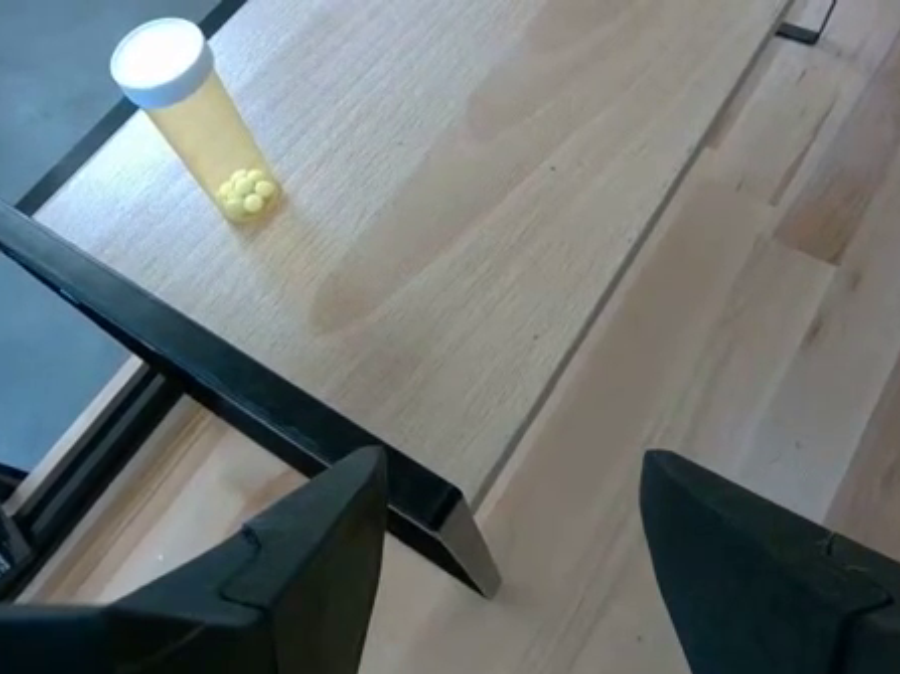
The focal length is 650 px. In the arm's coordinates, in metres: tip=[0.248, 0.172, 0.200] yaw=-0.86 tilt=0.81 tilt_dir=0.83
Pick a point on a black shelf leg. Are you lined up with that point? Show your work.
Black shelf leg: at (202, 373)
Going straight down, the gripper lands at: (549, 610)
Error right in the image: about -0.082 m
Error up in the image: about 0.040 m
Image right, in the arm's axes = (cos(yaw), sin(yaw)) = (cos(-0.86), sin(-0.86)) = (0.652, -0.758)
Image up, in the arm's axes = (-sin(yaw), cos(yaw)) = (0.758, 0.652)
Move = error right * image right + error up * image up = -0.082 * (0.652, -0.758) + 0.040 * (0.758, 0.652) = (-0.023, 0.088) m
Goal = tip + move = (0.248, 0.172) + (-0.023, 0.088) = (0.225, 0.260) m
Distance to move = sqrt((-0.023)^2 + 0.088^2) = 0.091 m
Lined up (within 0.02 m)? 0.091 >= 0.02, so no
